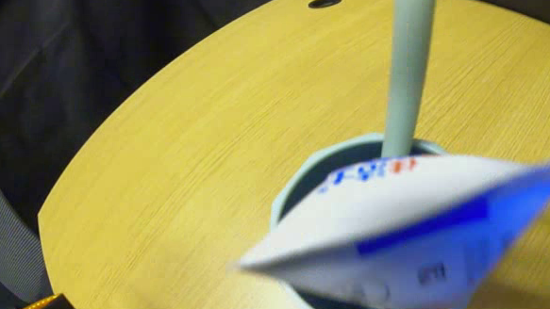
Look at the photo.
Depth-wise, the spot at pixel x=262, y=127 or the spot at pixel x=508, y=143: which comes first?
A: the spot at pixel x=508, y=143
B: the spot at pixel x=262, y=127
A
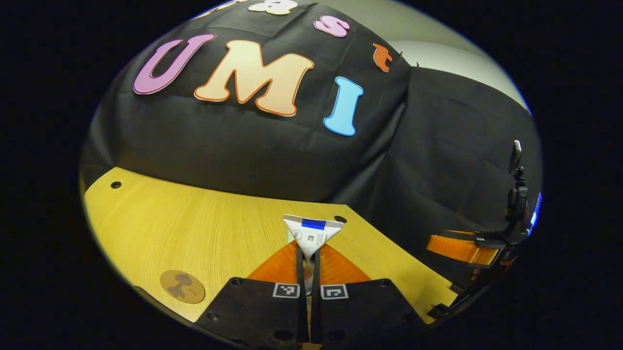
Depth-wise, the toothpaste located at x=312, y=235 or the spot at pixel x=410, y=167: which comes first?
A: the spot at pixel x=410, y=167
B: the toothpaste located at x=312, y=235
B
